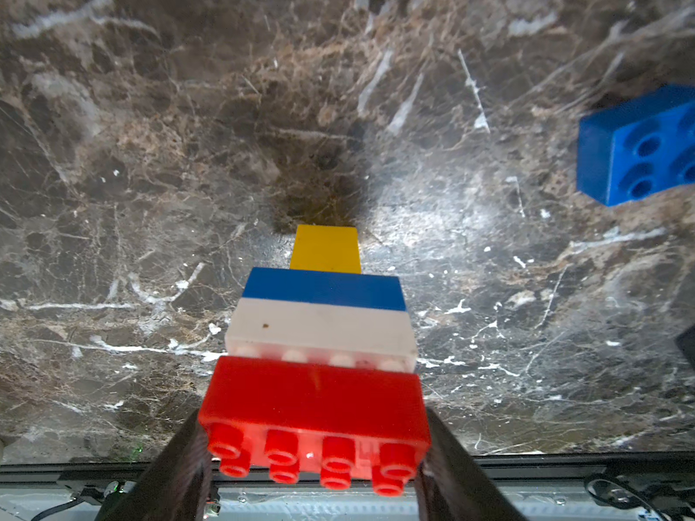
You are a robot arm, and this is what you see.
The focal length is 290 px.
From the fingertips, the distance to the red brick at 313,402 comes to 18 mm.
